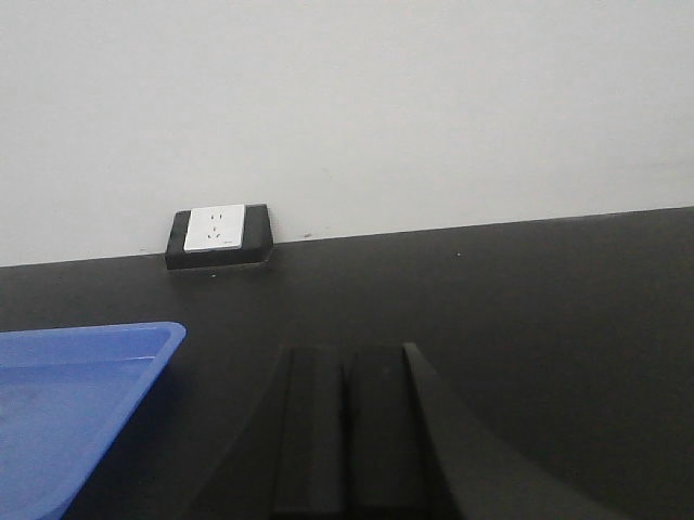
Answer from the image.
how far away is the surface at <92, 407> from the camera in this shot Around 46.8 cm
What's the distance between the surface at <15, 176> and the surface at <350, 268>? Around 57.6 cm
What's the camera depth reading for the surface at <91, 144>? Around 85.0 cm
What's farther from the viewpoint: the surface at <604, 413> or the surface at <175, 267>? The surface at <175, 267>
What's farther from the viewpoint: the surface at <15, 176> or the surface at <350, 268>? The surface at <15, 176>
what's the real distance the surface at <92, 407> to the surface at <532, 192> Around 66.1 cm
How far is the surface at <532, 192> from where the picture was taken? Around 83.1 cm
